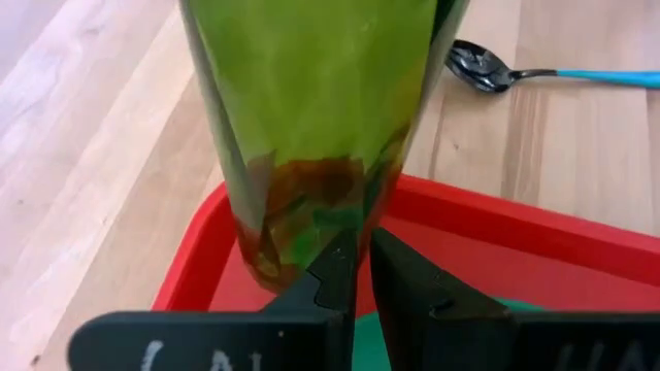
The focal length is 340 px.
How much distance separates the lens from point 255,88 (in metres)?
0.08

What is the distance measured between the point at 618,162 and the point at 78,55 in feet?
1.31

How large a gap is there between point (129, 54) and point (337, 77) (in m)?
0.26

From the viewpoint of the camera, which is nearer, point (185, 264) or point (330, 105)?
point (330, 105)

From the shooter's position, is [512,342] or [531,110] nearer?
[512,342]

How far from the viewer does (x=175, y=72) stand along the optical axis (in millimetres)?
253

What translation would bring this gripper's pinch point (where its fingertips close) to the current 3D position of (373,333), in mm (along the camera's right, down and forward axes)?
(9, 48, 45)

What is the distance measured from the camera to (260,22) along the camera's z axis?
0.07m

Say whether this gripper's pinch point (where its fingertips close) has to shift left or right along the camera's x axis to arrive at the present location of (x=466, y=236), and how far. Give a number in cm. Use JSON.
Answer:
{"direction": "right", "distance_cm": 6.8}

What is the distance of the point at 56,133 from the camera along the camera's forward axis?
0.24m

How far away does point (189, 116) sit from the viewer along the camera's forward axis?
0.24 metres

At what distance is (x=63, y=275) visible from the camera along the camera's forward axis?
197 mm

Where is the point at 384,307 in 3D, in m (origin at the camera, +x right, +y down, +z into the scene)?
(0.013, 0.031, 0.087)

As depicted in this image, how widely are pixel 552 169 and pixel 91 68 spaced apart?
34.3 cm

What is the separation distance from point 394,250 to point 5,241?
0.25 m

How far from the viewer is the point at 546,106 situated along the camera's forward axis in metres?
0.23

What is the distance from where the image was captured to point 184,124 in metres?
0.23

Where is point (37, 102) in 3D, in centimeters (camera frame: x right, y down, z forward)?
(-22.0, -6.4, 24.7)

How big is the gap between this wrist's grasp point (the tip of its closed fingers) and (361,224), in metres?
0.01

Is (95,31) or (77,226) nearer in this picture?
(77,226)

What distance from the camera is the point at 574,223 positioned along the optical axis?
179mm

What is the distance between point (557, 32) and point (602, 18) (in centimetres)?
4.1

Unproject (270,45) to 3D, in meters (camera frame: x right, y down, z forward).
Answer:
(-0.013, -0.030, 0.069)

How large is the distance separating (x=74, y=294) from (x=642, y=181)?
35.3cm

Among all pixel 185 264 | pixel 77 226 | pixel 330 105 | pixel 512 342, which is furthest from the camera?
pixel 77 226

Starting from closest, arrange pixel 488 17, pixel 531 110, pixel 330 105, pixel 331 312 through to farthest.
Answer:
pixel 331 312, pixel 330 105, pixel 531 110, pixel 488 17

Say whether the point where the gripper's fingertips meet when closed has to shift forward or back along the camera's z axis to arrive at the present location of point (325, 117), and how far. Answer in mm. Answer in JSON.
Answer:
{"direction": "back", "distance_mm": 28}
